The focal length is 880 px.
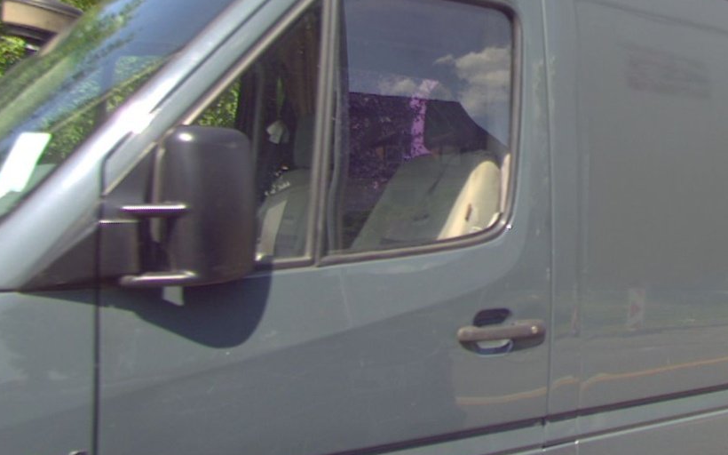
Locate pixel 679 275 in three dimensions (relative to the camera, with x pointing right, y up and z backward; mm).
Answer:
(897, -133, -2401)

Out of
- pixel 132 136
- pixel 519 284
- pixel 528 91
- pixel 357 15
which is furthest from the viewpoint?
pixel 528 91

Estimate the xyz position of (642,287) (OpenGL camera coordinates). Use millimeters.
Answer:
(754, -157, -2303)

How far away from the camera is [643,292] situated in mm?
2317

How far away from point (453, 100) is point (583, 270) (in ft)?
2.15

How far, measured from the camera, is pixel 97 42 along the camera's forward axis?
10.7 ft

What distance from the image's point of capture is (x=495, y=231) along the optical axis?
212 cm

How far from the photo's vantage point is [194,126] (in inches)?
71.6

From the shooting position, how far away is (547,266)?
84.7 inches

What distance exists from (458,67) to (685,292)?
0.95m

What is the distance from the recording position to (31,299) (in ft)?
5.39

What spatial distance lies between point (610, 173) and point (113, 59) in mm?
1892

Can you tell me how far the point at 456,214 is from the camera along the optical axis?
7.88ft

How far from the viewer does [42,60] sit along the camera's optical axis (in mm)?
3201

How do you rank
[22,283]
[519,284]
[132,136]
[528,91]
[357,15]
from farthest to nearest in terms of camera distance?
[528,91] > [519,284] > [357,15] > [132,136] > [22,283]

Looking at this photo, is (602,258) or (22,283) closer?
(22,283)

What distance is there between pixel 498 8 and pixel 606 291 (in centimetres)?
75

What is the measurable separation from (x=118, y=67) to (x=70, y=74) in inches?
6.1

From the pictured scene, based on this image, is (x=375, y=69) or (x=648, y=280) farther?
(x=648, y=280)

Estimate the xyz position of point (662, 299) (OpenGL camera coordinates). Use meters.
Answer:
(0.84, -0.20, -2.38)

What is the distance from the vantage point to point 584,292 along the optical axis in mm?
2204

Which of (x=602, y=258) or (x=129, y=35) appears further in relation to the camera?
(x=129, y=35)

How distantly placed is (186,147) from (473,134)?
63cm
